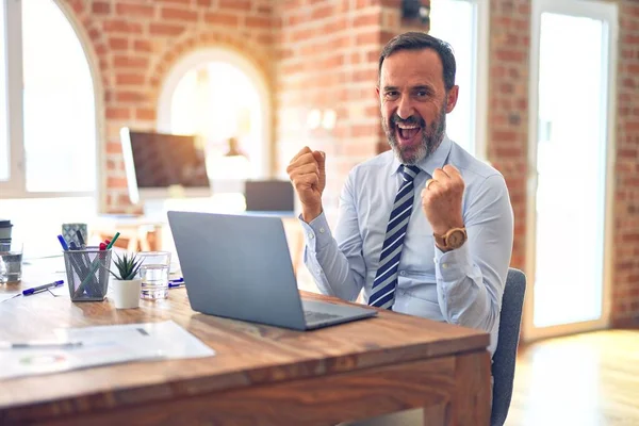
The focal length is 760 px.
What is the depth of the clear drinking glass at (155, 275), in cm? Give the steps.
Opposite edges: (155, 251), (155, 299)
Actual size ≈ 10.5 cm
Size in pixels = 299 - 251 = 48 px
Distance from the camera = focal length * actual size / size in pixels = 760 * 10.5 / 48 = 166.2 cm
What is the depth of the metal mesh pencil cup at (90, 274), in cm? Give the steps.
Opposite edges: (88, 246), (88, 301)
Actual size ≈ 11.6 cm
Size in pixels = 301 - 246 = 55 px
Distance from the camera = focal length * actual size / size in pixels = 760 * 11.6 / 55 = 160.3 cm
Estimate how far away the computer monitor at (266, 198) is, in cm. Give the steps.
Opposite edges: (244, 194), (294, 196)
Actual size ≈ 28.7 cm
Size in pixels = sqrt((294 - 244)^2 + (196 - 194)^2) = 50 px
Distance from the camera = focal length * actual size / size in pixels = 760 * 28.7 / 50 = 436.2 cm
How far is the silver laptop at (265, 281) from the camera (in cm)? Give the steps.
Opposite edges: (188, 301), (375, 310)
Actual size ≈ 32.7 cm
Size in pixels = sqrt((375 - 188)^2 + (310 - 301)^2) = 187 px
Distance from the camera = focal length * actual size / size in pixels = 760 * 32.7 / 187 = 132.9 cm
